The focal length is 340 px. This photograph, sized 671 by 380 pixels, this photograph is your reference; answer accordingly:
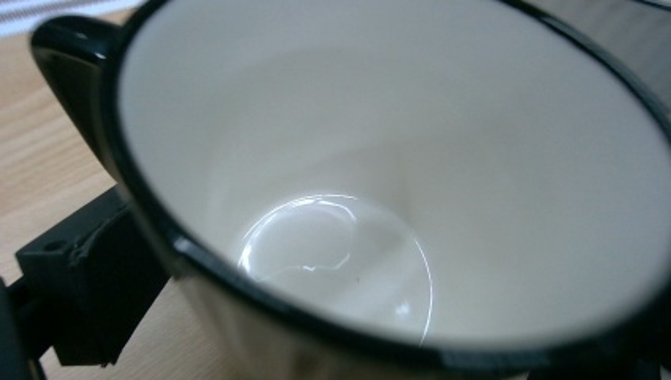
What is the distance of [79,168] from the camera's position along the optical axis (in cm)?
14.8

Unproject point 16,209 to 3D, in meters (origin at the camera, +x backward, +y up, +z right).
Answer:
(-0.133, -0.008, -0.124)

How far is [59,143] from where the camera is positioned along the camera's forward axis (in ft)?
0.51

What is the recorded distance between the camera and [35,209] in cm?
13.4

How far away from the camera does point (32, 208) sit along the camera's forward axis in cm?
13.4

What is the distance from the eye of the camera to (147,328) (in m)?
0.11

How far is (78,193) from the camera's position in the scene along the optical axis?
0.14m

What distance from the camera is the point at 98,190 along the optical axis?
0.468 feet

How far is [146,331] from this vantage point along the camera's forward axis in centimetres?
11.4

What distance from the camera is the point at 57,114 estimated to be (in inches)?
6.49
